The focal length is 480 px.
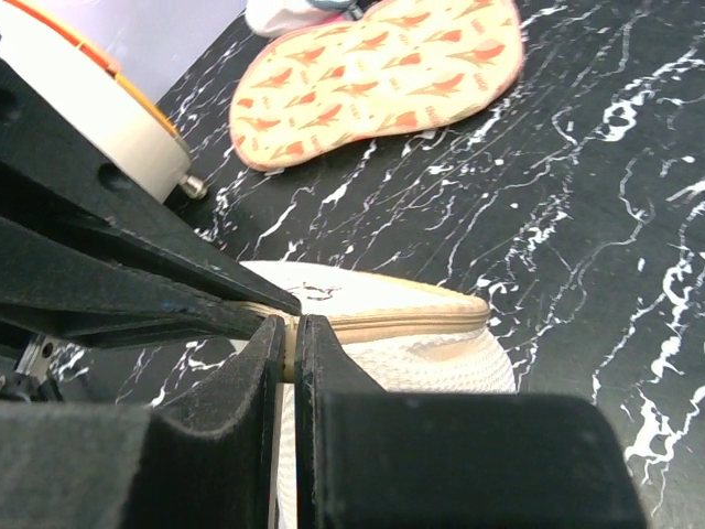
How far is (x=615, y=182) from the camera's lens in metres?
0.39

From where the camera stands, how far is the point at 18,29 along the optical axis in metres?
0.36

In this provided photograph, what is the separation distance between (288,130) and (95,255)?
1.290 ft

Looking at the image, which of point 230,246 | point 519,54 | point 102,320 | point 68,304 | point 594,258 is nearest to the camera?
point 68,304

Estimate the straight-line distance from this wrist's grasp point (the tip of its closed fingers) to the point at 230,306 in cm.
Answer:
2.4

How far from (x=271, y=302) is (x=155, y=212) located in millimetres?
49

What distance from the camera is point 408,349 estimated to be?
17.6 centimetres

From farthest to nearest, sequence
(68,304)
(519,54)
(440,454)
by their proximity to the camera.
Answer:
(519,54) → (68,304) → (440,454)

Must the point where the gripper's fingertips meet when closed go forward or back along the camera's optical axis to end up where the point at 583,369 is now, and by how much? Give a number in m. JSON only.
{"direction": "forward", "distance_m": 0.183}

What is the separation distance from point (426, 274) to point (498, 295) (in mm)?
60

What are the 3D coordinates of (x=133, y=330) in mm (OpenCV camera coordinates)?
(-82, 24, 172)

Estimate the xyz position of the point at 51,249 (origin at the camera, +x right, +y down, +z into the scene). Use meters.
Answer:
(-0.080, -0.004, 0.121)

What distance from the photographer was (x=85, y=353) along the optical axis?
50.6 cm

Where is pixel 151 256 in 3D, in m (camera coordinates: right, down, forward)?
(-0.063, -0.003, 0.145)

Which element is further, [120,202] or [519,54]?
[519,54]

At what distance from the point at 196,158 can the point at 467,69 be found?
0.34m

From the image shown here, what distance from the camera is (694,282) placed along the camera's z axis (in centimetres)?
33.4

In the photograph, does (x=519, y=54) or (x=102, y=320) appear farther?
(x=519, y=54)

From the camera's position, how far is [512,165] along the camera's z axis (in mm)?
425

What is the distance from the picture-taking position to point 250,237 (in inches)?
19.53

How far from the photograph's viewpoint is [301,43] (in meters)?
0.56

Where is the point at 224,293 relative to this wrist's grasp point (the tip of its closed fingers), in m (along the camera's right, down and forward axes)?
(-0.026, -0.008, 0.016)

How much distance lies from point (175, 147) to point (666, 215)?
43.1 centimetres

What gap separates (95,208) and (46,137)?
0.072 feet

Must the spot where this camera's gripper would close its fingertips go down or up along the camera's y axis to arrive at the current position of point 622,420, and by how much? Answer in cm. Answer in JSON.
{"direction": "down", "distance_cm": 8.0}

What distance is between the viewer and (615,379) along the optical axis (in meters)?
0.32
